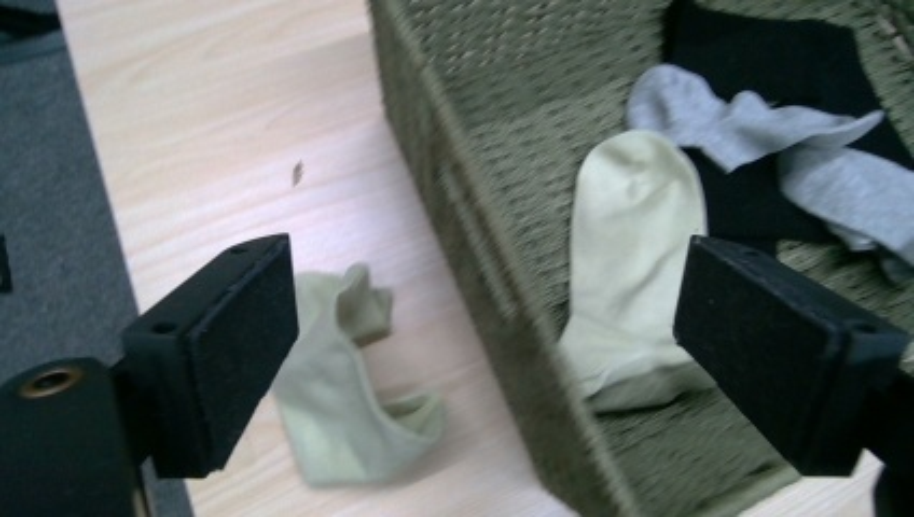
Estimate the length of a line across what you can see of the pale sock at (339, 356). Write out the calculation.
Actual span ≈ 12.4 cm
Edges: (308, 274), (387, 478)
Apparent span = √((387 − 308)² + (478 − 274)²) = 219 px
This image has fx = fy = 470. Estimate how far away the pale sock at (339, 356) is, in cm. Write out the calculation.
Distance = focal length × actual span / apparent span = 470 × 12.4 / 219 = 26.6 cm
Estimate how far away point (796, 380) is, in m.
0.072
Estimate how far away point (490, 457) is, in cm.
25.9
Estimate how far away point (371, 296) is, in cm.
27.1
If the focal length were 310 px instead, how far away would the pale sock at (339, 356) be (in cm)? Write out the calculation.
Distance = focal length × actual span / apparent span = 310 × 12.4 / 219 = 17.6 cm
